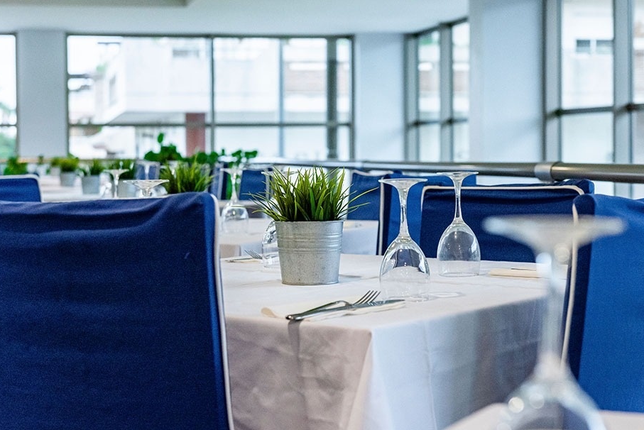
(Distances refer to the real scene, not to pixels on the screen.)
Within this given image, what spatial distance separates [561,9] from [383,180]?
8405 mm

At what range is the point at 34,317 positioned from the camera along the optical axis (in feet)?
4.29

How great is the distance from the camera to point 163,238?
3.98ft

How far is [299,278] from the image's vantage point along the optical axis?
1.85 meters

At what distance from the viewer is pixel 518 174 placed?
12.1 feet

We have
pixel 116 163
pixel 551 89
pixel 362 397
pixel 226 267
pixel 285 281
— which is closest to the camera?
pixel 362 397

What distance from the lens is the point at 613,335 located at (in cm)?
134

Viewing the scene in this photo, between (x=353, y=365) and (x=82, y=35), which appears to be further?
(x=82, y=35)

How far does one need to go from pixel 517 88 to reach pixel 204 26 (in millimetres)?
4351

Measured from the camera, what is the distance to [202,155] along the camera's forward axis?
5.29 meters

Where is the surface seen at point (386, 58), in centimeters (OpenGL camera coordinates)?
(88, 214, -1305)

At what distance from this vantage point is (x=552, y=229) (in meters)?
0.62

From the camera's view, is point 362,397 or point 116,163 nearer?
point 362,397

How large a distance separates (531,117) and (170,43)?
5.24 m

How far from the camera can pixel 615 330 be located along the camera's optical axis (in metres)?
1.34

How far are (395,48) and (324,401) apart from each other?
1199 cm

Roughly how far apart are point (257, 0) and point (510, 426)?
10.0 metres

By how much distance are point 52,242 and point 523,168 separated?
257 cm

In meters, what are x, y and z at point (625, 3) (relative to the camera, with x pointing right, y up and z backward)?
(2.75, 1.91, -8.62)

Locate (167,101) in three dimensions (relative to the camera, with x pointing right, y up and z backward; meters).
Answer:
(-2.07, 1.52, -12.83)

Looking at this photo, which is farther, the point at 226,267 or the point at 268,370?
the point at 226,267

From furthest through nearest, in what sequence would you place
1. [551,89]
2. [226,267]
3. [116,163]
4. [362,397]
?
[551,89]
[116,163]
[226,267]
[362,397]

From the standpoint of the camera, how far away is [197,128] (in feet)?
42.5
